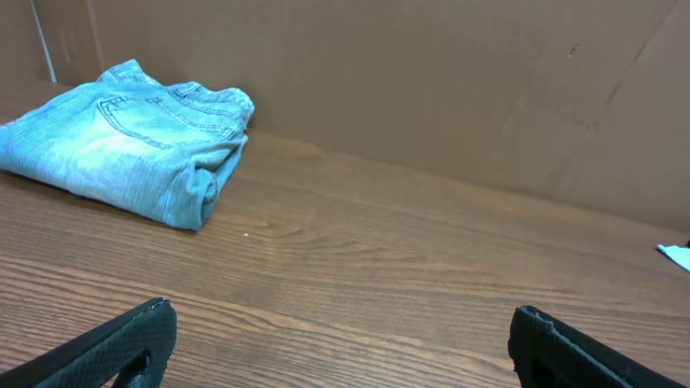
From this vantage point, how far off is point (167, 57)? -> Roughly 55.5 centimetres.
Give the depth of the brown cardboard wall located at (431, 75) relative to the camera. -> The camera is 53.8 centimetres from the brown cardboard wall located at (431, 75).
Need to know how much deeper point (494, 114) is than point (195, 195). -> Around 23.0 centimetres, I think.
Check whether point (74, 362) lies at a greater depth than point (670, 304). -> No
